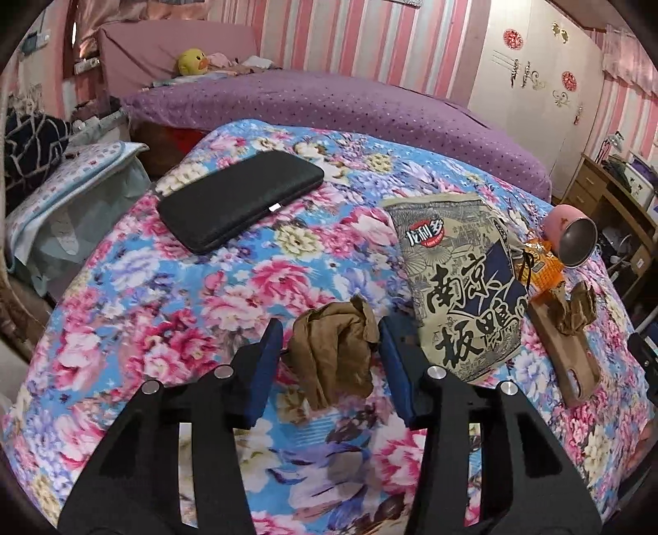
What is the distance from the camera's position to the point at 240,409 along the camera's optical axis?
2.43 inches

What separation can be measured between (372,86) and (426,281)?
5.310 feet

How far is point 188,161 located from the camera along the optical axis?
0.249 meters

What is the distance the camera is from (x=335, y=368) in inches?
4.12

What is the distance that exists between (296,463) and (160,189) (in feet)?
0.841

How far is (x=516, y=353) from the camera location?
140 millimetres

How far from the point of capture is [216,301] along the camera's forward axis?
140mm

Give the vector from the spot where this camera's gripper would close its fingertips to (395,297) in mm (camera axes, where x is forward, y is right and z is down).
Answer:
(37, 46, -11)

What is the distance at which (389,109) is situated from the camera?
0.790 m

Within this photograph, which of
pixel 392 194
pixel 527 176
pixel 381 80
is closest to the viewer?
pixel 392 194

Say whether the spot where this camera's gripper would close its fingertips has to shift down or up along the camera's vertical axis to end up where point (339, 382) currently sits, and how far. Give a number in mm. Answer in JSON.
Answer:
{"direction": "down", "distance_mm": 21}

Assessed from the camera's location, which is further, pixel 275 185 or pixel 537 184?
pixel 537 184

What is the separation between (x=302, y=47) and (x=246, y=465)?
119.74 inches

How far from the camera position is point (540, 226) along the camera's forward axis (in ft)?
0.933

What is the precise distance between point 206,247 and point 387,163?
239 mm

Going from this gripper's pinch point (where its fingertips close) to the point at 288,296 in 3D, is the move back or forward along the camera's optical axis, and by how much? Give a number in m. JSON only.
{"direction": "forward", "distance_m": 0.022}

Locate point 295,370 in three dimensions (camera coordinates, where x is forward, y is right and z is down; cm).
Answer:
(10.7, -1.5, 4.9)

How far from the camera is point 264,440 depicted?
0.092 meters

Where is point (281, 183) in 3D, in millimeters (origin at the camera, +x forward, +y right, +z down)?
(219, -42, -71)

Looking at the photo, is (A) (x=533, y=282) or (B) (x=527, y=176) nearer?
(A) (x=533, y=282)

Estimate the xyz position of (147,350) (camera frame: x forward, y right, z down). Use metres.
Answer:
(0.107, -0.099, 0.048)

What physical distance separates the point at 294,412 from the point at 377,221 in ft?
0.554

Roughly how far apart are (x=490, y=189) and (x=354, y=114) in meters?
0.635

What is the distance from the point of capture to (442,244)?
0.128 meters

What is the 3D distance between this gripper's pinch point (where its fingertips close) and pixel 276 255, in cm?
6.9

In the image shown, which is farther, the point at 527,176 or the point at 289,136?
the point at 527,176

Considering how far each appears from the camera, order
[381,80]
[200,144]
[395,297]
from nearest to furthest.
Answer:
[395,297] < [200,144] < [381,80]
